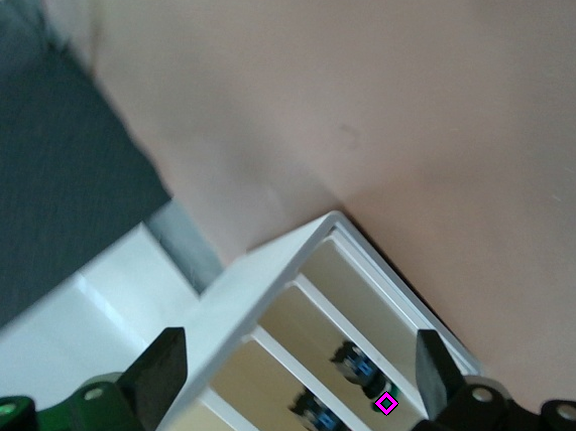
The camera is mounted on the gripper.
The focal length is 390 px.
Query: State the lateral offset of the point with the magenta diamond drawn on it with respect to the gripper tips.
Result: Right: 3.0 inches
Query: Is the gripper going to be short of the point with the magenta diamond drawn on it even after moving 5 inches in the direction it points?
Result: Yes
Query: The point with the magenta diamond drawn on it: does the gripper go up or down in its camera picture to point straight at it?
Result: Down
